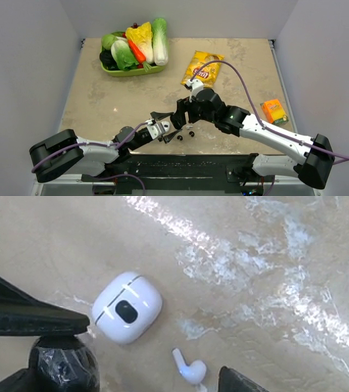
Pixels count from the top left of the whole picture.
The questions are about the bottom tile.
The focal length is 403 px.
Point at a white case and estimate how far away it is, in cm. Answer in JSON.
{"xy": [126, 307], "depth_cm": 30.1}
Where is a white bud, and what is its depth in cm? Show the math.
Pixel: (189, 371)
Endpoints: (175, 361), (204, 376)
Size in pixels = √((204 − 175)² + (376 − 361)²) = 33 px
Real size ≈ 2.5 cm
Distance from the camera = focal length × real size ÷ size in pixels = 403 × 2.5 ÷ 33 = 30.5 cm
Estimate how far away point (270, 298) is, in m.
0.29
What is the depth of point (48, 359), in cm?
14.7
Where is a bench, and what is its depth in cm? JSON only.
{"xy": [287, 201], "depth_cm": 29.2}
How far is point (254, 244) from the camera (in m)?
0.30
